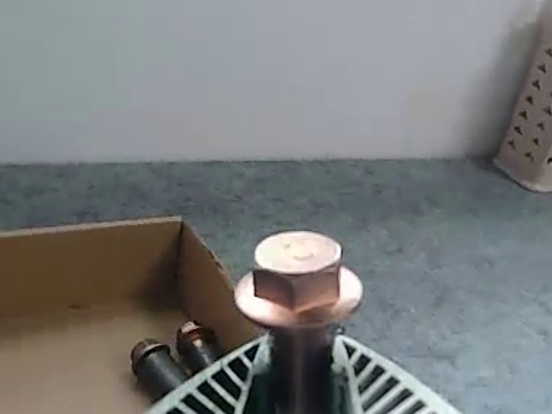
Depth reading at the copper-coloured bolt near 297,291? The depth is 108 mm.
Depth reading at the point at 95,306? The depth is 360 mm.
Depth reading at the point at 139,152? The depth is 514 mm.
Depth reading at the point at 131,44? The depth is 465 mm.
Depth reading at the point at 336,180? The depth is 540 mm.
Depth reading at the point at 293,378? The depth is 114 mm.
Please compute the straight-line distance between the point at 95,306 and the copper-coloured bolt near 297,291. approx 274 mm
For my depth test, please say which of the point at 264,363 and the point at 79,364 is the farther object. The point at 79,364 sits farther back.
